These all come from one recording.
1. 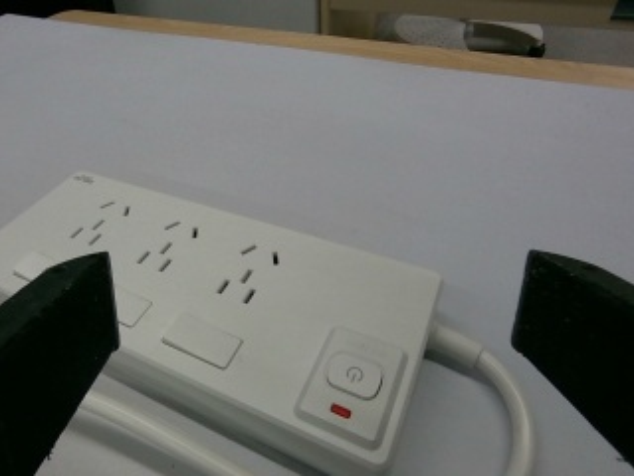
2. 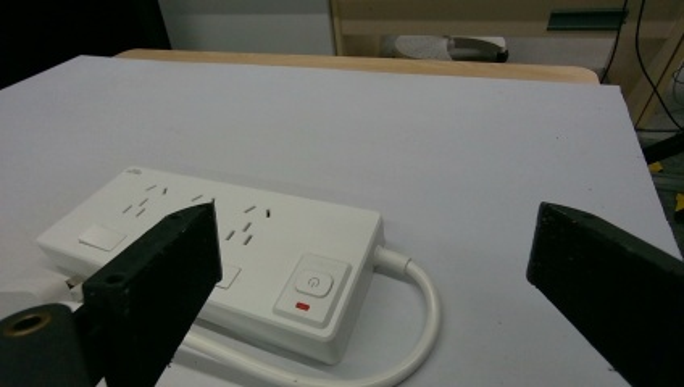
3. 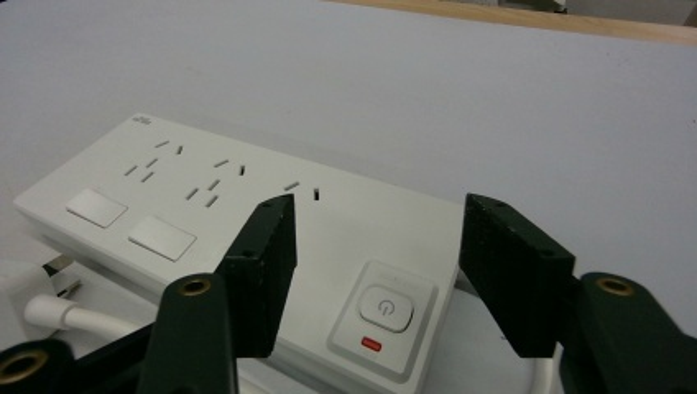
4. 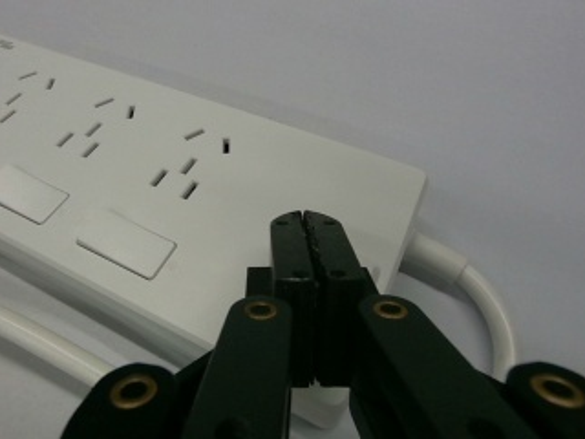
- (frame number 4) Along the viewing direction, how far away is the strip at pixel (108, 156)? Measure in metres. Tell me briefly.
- Estimated at 0.139 metres.
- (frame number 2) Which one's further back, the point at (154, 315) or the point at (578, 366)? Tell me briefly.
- The point at (578, 366) is farther.
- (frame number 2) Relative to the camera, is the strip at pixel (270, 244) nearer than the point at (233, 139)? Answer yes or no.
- Yes
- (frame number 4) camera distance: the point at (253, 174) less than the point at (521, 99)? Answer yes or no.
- Yes
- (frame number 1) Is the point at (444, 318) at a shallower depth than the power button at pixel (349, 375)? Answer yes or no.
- No
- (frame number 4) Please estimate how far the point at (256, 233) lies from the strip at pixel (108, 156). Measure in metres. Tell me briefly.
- That's roughly 0.063 metres.
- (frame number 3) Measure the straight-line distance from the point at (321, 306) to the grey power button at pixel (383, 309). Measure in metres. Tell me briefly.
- My estimate is 0.023 metres.
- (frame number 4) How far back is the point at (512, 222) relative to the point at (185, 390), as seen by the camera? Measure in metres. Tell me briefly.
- Roughly 0.096 metres.
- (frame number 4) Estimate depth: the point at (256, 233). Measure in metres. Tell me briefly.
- The depth is 0.122 metres.
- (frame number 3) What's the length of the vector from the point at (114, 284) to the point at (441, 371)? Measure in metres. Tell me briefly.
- Roughly 0.153 metres in a straight line.
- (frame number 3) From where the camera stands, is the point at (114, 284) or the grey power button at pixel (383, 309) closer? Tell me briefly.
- The grey power button at pixel (383, 309), by the look of it.
